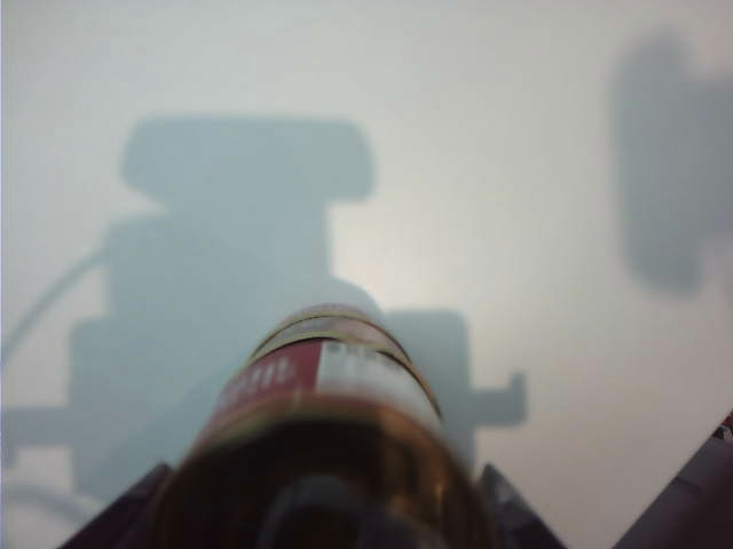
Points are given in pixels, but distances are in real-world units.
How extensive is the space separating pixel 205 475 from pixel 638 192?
7.12 inches

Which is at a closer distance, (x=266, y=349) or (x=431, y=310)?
(x=266, y=349)

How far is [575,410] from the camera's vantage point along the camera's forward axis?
0.200 meters

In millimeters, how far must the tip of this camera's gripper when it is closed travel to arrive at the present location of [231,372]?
100

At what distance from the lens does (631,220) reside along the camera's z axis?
0.199m

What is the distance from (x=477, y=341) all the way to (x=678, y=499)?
34.2 centimetres

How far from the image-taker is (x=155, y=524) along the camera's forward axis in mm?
87

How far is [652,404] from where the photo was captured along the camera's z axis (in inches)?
8.00

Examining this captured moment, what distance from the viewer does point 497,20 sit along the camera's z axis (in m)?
0.190

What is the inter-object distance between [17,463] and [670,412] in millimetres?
240

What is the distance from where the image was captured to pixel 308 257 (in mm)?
187

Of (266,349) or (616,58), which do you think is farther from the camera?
(616,58)

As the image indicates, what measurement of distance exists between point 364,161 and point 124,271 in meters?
0.092

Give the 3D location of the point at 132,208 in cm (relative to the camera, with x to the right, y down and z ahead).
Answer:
(-8.4, -2.3, 18.0)

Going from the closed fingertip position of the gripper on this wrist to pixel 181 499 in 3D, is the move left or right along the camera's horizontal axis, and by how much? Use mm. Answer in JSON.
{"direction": "left", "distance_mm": 24}

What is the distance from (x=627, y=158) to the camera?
19.7cm

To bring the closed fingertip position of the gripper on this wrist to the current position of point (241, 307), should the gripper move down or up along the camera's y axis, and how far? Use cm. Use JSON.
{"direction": "up", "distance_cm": 2.7}

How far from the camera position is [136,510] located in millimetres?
83

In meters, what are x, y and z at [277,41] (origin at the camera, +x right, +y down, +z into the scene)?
(-0.034, -0.082, 0.182)

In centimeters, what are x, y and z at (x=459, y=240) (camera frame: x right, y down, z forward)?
(3.1, -1.3, 19.2)

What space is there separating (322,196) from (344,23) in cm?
6.1

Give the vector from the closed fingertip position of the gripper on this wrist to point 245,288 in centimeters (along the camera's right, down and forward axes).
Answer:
(-3.7, -3.3, 9.0)

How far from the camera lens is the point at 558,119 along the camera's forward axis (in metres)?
0.194
